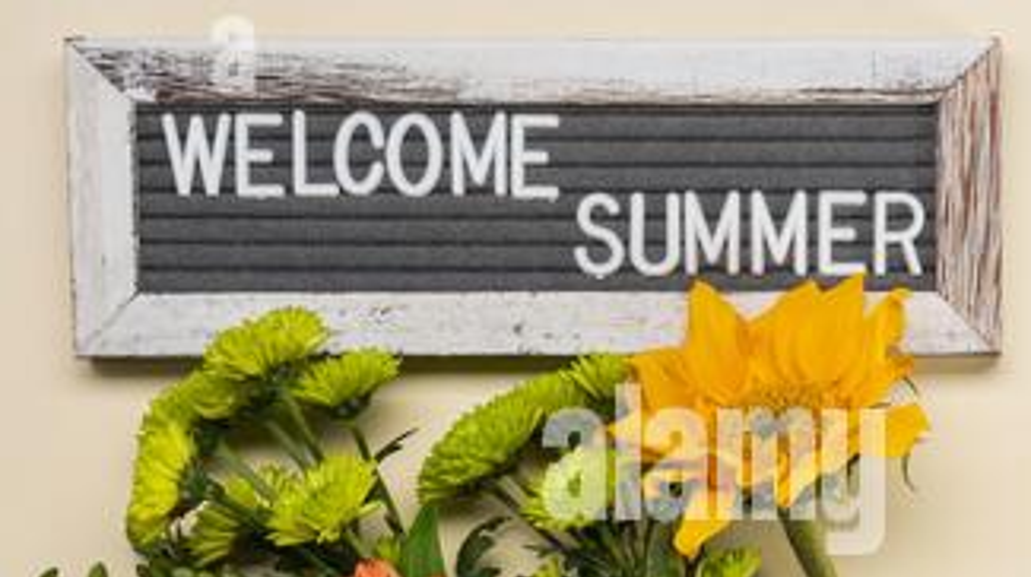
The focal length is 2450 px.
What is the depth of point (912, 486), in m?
0.785
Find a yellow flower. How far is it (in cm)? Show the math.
Pixel: (775, 397)
Edges: (645, 454), (902, 331)
Size in the image = sqrt((902 - 645)^2 + (454 - 331)^2) = 285 px
True size ≈ 8.6 cm
Depth = focal length * true size / size in the image = 2450 * 8.6 / 285 = 73.9 cm
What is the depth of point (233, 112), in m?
0.773
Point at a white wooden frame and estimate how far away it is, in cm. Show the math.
Pixel: (518, 77)
Edges: (74, 198), (994, 160)
Size in the image = sqrt((994 - 74)^2 + (198 - 160)^2) = 921 px
True size ≈ 29.0 cm
Depth = focal length * true size / size in the image = 2450 * 29.0 / 921 = 77.1 cm
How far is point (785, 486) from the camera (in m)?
0.731
